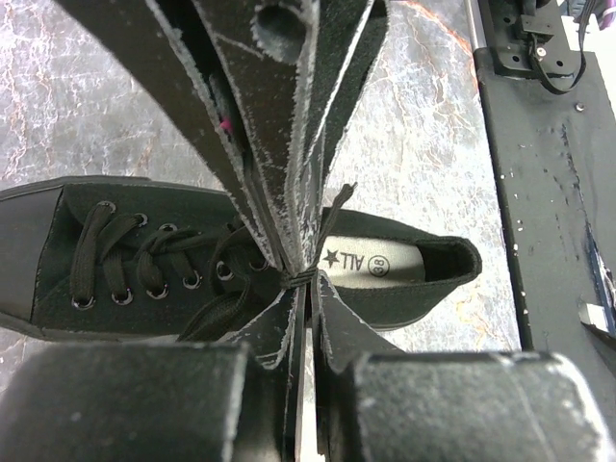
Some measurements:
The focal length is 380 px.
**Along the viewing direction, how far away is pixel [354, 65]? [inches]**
Roughly 4.2 inches

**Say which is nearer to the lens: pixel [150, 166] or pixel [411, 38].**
Pixel [150, 166]

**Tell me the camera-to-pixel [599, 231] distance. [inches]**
Roughly 10.7 inches

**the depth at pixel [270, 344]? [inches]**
Roughly 3.1 inches

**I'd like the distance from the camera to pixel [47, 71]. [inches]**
Roughly 9.7 inches

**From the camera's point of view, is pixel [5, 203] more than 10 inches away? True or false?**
False

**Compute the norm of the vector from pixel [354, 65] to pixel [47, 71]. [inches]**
Roughly 9.5 inches

